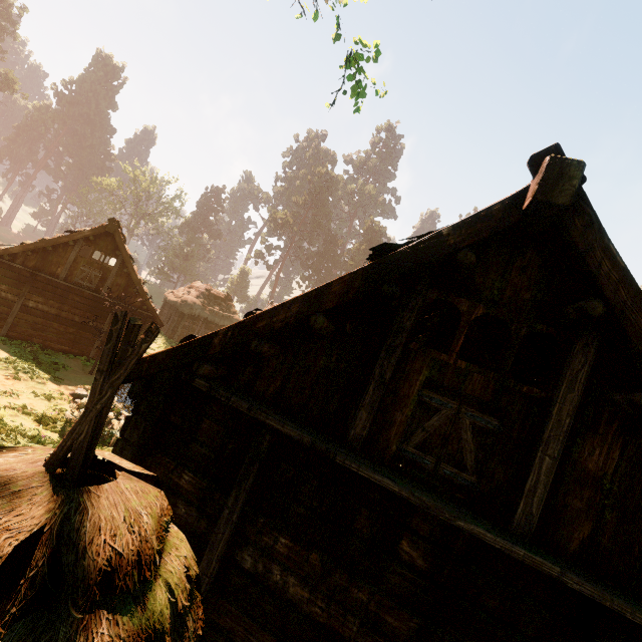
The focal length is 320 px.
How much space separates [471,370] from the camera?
4.12 metres

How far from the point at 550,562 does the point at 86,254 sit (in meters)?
33.7

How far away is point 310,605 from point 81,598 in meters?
3.30

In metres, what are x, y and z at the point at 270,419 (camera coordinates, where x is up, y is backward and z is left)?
(-1.29, -4.18, 0.66)

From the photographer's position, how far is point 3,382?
39.4ft

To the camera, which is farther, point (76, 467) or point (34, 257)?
point (34, 257)

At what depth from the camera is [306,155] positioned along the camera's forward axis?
79.8 m

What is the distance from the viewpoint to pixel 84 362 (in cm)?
1795

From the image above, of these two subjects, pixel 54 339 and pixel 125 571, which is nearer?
pixel 125 571

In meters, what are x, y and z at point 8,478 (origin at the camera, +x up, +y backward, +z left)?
(-0.80, -1.63, 1.59)

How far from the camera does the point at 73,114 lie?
222ft

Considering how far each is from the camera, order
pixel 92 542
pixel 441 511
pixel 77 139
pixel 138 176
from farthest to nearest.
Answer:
pixel 77 139 > pixel 138 176 > pixel 441 511 > pixel 92 542

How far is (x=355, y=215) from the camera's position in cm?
7956

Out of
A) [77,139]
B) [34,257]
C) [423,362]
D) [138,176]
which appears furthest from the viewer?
[77,139]

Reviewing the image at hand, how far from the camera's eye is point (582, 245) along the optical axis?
3.58m

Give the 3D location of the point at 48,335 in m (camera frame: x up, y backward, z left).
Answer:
(-0.80, -17.75, 15.06)

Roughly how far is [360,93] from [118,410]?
13.8m

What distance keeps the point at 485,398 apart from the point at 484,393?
62 millimetres

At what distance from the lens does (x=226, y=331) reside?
452 centimetres

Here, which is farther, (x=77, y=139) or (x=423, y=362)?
(x=77, y=139)

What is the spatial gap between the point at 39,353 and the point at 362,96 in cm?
1928

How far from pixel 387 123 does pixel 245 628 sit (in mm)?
92066

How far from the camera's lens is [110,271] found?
19078 millimetres
